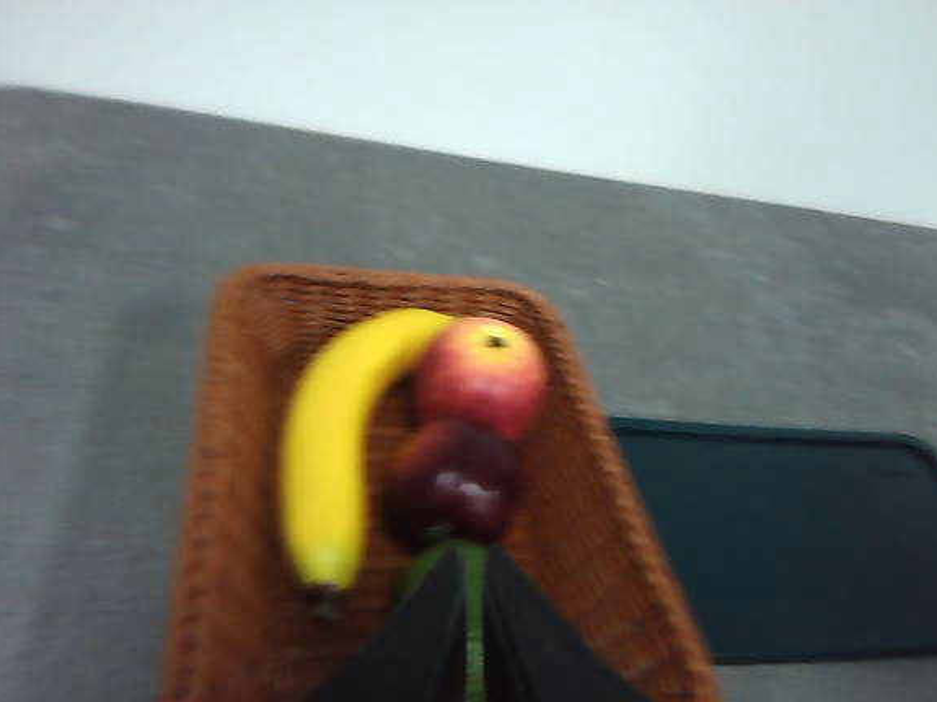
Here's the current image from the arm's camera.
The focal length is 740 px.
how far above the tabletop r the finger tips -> 7.9in
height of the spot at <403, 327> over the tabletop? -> 2.2in
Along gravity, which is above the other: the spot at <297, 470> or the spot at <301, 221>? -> The spot at <297, 470>
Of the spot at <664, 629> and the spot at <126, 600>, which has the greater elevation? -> The spot at <664, 629>
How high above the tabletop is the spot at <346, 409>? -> 2.0in
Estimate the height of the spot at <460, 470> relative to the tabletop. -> 2.5in
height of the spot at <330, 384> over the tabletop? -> 2.1in
